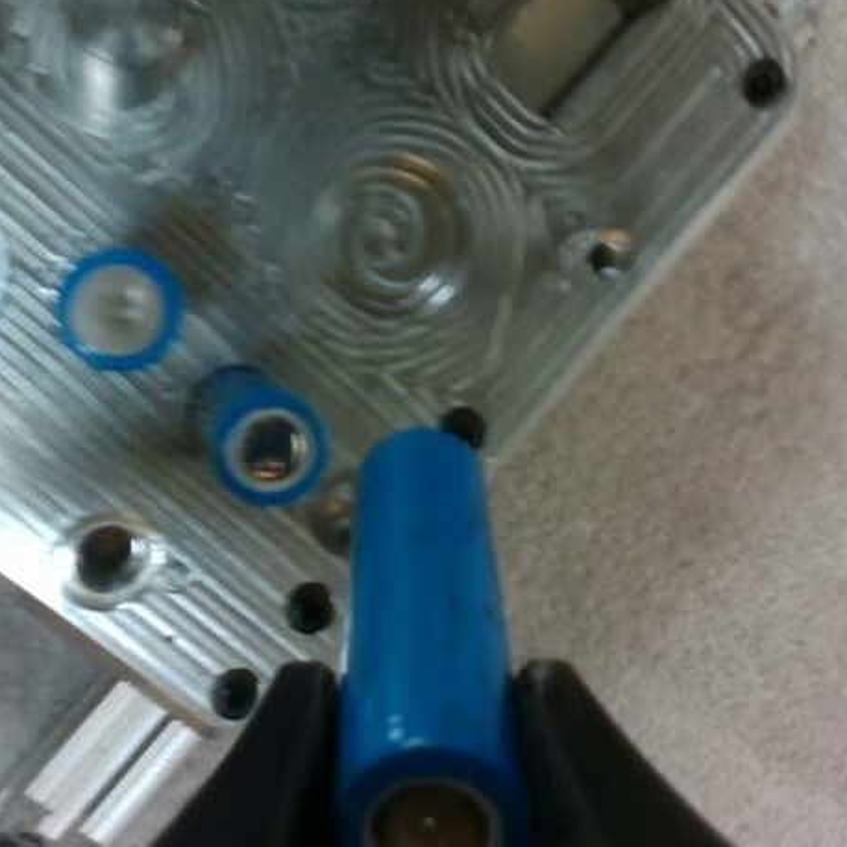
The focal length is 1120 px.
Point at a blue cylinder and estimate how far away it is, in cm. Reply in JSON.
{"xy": [426, 690], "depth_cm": 10.1}
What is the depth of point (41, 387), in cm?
20.4
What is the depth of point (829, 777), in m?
0.326
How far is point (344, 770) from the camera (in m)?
0.097
